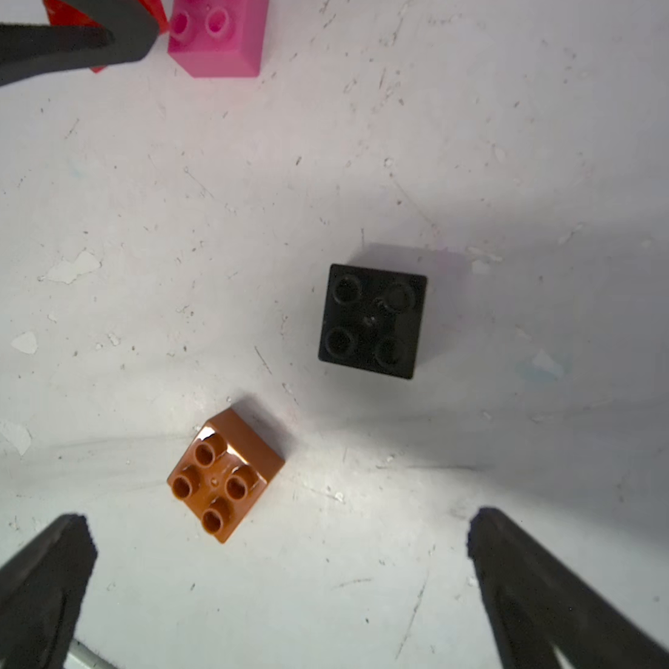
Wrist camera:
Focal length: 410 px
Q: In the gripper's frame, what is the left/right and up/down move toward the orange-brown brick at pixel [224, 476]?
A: Left: 0.8 in and down: 1.4 in.
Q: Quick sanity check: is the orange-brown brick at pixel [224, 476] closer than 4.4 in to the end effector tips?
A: Yep.
